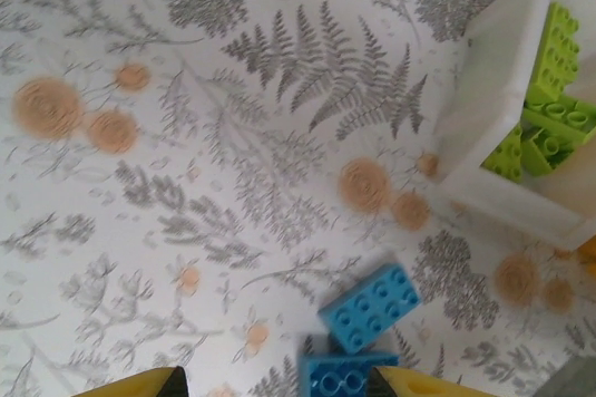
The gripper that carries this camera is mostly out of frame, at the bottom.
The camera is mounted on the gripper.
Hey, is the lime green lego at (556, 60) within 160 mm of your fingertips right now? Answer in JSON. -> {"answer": false}
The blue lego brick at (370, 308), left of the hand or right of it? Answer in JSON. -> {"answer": "right"}
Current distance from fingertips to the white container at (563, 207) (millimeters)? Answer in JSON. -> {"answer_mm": 294}
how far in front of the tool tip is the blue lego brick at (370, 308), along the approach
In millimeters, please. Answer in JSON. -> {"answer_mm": 164}
